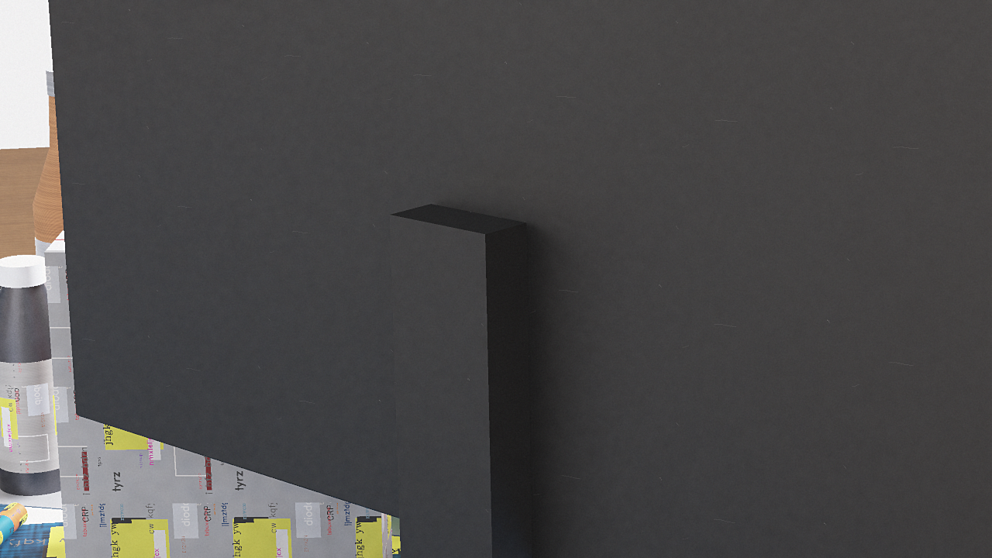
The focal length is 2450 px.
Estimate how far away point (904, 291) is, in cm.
89.0
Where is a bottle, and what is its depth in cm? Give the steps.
Pixel: (26, 381)
Endpoints: (14, 256), (31, 495)
Apparent span = √((31 − 14)² + (495 − 256)²) = 240 px
Physical span ≈ 14.9 cm
Depth = focal length × physical span ÷ apparent span = 2450 × 14.9 ÷ 240 = 152.1 cm
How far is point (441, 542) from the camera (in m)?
1.049
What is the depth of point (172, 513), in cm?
131.9
